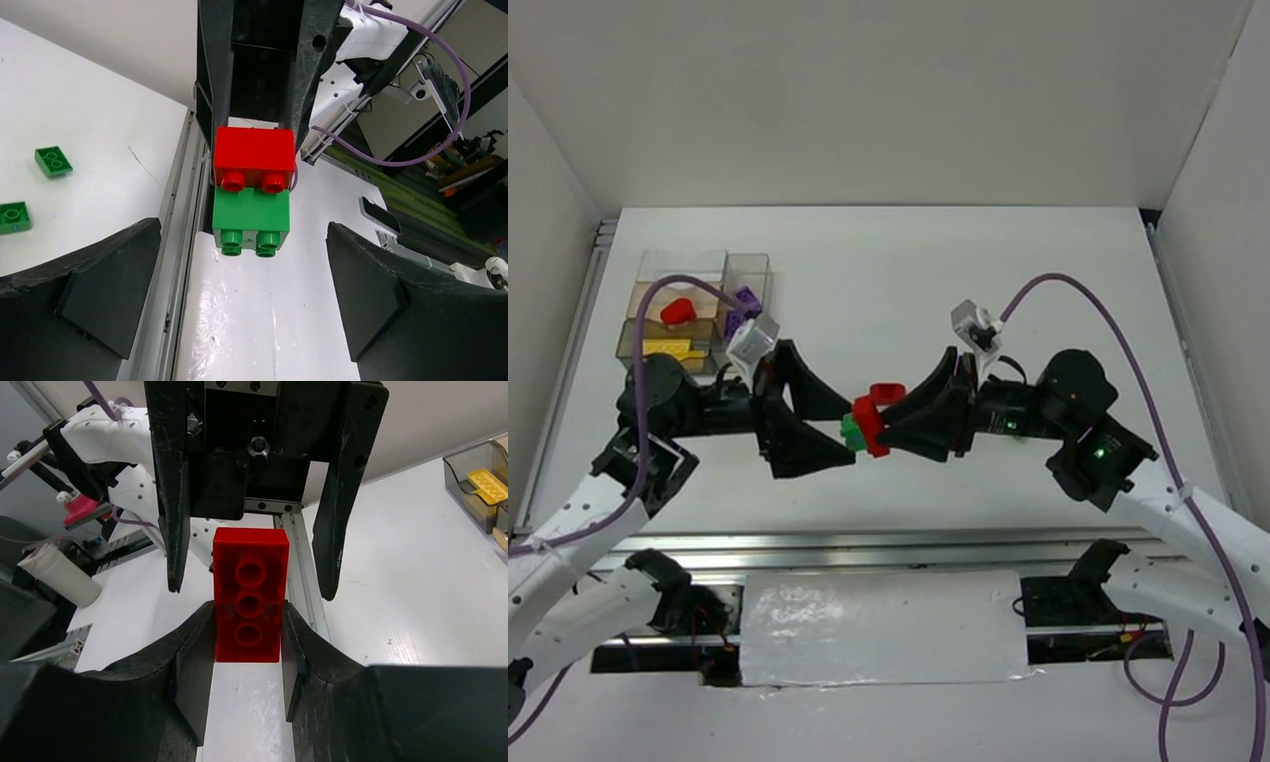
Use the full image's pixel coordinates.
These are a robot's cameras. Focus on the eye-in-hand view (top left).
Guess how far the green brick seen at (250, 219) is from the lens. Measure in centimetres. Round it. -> I'd say 13 cm.
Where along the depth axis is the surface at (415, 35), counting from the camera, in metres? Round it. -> It's 0.45 m away.
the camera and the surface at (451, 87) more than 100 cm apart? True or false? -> False
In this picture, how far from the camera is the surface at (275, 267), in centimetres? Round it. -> It's 58 cm away.
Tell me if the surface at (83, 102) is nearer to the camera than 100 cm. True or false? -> True
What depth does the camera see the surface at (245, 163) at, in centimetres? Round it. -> Depth: 12 cm.
